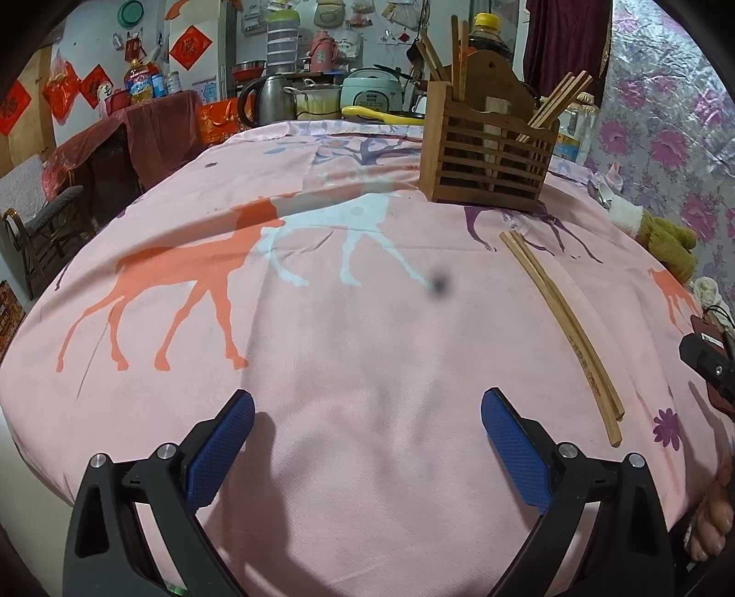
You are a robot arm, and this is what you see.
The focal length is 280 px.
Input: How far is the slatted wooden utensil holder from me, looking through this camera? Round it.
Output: 25 cm.
